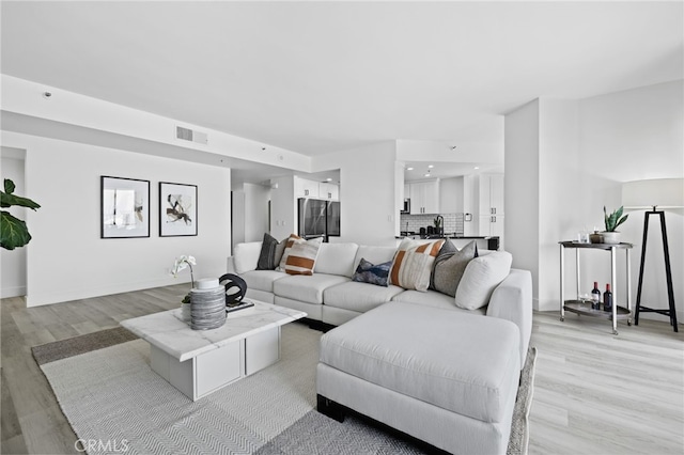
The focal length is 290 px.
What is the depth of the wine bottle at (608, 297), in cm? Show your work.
Edges: (607, 283), (607, 311)
Physical size ≈ 29.4 cm
Size in pixels = 311 − 283 = 28 px
Depth = focal length × physical size ÷ size in pixels = 290 × 29.4 ÷ 28 = 304.5 cm
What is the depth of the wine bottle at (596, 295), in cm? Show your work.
Edges: (596, 281), (596, 309)
Physical size ≈ 29.9 cm
Size in pixels = 309 − 281 = 28 px
Depth = focal length × physical size ÷ size in pixels = 290 × 29.9 ÷ 28 = 309.7 cm
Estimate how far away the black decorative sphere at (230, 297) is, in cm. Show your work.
Edges: (228, 272), (238, 303)
Physical size ≈ 24.6 cm
Size in pixels = √((238 − 228)² + (303 − 272)²) = 33 px
Depth = focal length × physical size ÷ size in pixels = 290 × 24.6 ÷ 33 = 216.2 cm
